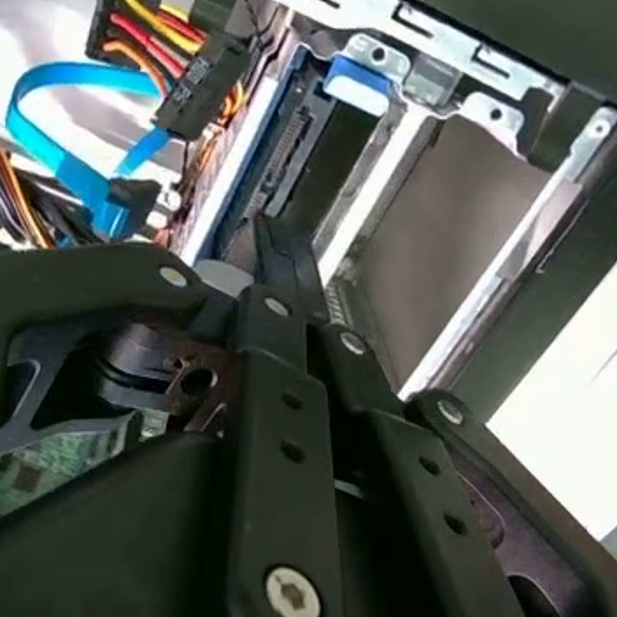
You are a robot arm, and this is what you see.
Input: How wide does the hand have to open to take the black connector at (197, 100) (cm)? Roughly is fine. Digits only.
Output: 1
Input: Tell me the distance from the viewpoint to the black connector at (197, 100). In cm, please. Roughly is fine. Digits only.
Output: 15
